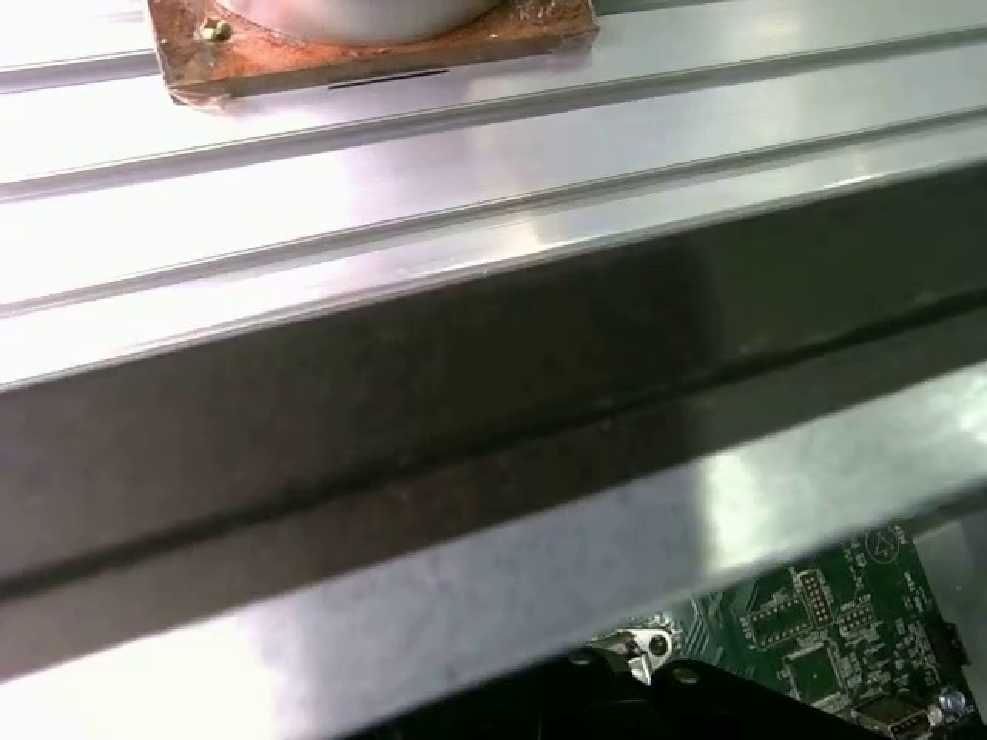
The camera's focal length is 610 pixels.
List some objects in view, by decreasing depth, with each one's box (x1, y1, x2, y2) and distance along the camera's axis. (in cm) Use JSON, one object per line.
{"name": "copper plate", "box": [148, 0, 598, 105], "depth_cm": 20.5}
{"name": "green circuit board", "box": [625, 524, 979, 738], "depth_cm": 19.0}

